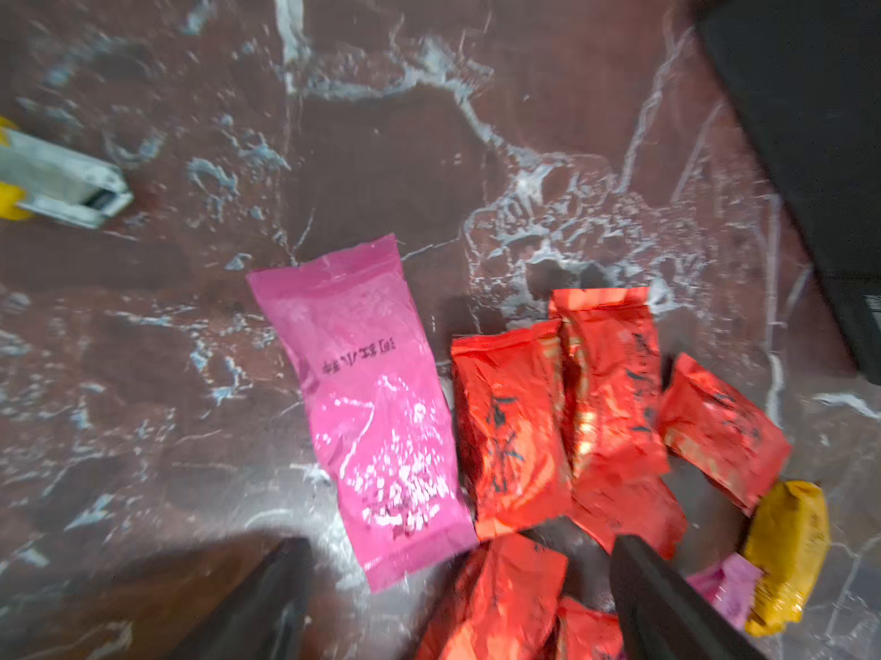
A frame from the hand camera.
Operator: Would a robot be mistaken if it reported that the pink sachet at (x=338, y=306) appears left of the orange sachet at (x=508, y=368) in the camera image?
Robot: No
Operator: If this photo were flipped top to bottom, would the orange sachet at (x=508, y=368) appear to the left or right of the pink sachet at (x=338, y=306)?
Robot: Right
